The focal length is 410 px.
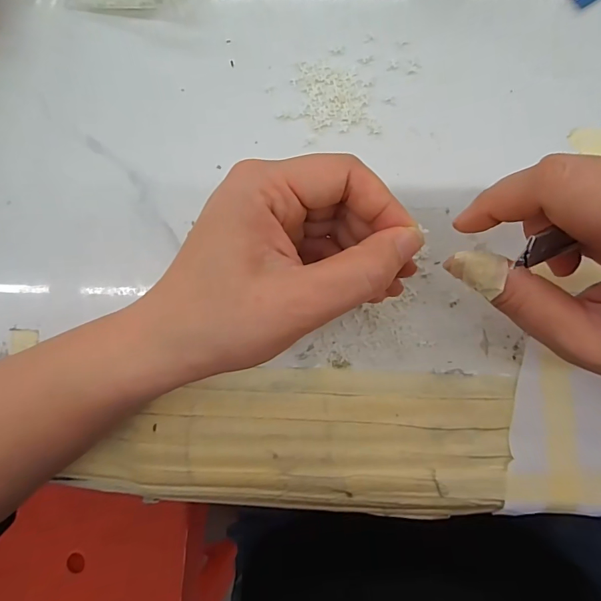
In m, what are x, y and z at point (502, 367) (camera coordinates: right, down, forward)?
(0.107, 0.034, 0.218)

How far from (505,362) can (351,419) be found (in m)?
0.086

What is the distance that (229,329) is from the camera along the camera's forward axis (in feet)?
0.483

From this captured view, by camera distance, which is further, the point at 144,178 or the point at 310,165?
the point at 144,178

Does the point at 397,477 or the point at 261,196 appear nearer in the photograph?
the point at 261,196

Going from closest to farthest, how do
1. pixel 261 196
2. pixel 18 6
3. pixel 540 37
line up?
pixel 261 196, pixel 540 37, pixel 18 6

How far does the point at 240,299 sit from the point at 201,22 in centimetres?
19.0

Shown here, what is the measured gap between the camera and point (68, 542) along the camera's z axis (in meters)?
0.561

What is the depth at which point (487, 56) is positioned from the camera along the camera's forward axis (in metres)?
0.213

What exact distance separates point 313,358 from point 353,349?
2.2 cm

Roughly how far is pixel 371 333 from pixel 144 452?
0.135 m

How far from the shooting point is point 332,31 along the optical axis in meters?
0.220

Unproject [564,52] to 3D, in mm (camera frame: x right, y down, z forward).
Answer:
(152, -142, 210)

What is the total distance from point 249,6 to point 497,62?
0.149m

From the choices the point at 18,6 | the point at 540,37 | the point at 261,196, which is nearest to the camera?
the point at 261,196

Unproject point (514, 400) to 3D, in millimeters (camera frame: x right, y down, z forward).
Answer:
(111, 50, 216)

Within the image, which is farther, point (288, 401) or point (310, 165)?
point (288, 401)

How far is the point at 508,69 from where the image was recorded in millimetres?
213

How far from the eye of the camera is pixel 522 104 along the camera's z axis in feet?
0.699

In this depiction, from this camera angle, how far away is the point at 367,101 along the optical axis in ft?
0.720

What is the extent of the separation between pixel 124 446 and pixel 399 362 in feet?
0.501

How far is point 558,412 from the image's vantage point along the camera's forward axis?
0.213m

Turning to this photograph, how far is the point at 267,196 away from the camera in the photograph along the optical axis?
147 mm
